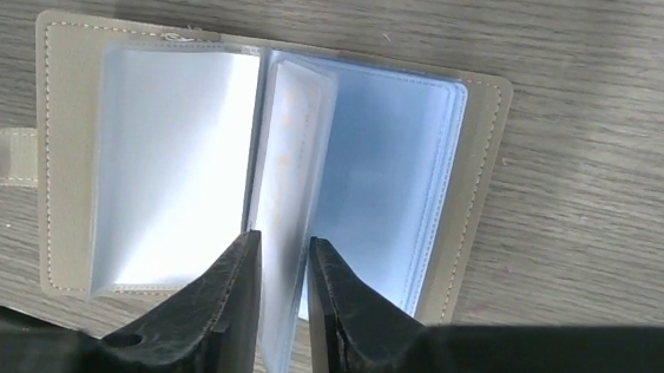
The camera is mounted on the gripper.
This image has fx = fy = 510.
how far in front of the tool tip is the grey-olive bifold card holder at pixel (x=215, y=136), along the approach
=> Something like 45 mm.
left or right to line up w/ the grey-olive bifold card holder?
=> Pretty sure it's left.
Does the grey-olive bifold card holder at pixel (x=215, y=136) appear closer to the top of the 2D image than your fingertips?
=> Yes.
